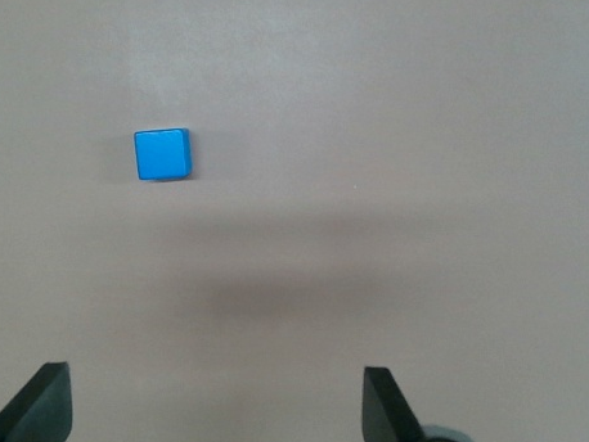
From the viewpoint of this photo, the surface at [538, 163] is 57.8 cm away.
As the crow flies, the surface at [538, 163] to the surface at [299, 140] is 27.1 cm.
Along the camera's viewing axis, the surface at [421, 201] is 57.7 cm out.
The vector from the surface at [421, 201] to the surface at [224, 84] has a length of 25.7 cm.
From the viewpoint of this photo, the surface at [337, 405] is 61.8 cm away.
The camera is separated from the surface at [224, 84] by 53.4 cm.
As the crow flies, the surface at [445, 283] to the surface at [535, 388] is 17.6 cm.
